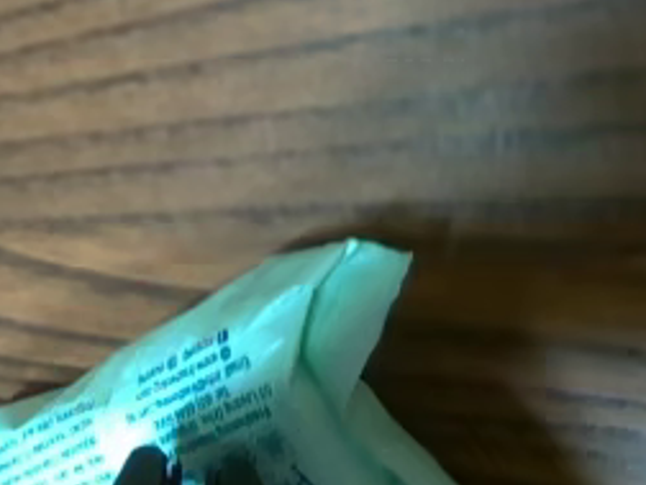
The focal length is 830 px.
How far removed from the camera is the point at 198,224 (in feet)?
0.42

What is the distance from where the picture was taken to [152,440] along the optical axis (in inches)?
4.28

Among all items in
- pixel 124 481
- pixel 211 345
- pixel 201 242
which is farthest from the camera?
pixel 201 242

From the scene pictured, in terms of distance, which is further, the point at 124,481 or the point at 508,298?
the point at 508,298

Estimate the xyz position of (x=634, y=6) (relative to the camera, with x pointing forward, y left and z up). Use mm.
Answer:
(103, -37, 28)

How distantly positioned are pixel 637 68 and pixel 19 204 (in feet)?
0.32

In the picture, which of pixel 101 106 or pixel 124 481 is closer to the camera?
pixel 124 481

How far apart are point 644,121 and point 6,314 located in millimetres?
107

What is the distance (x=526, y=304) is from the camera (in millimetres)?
115

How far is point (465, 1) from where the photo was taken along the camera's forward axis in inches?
4.27

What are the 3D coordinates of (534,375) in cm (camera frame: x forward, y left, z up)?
(11.7, -2.8, -1.8)

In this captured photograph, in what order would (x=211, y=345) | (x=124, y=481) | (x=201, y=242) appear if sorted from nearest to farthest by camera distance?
(x=124, y=481), (x=211, y=345), (x=201, y=242)

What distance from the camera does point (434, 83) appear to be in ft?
0.37

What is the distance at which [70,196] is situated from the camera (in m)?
0.14

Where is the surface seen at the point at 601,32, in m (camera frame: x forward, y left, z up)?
(0.104, -0.033, 0.026)

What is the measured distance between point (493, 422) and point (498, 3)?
0.185ft

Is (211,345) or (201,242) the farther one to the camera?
(201,242)

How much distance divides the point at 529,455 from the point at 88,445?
0.06 m

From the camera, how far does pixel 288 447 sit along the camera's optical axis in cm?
10.3

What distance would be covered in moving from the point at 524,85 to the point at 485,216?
1.8 cm

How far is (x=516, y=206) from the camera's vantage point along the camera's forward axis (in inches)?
4.43

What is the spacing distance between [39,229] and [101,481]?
0.149ft

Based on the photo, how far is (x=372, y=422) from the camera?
112 millimetres
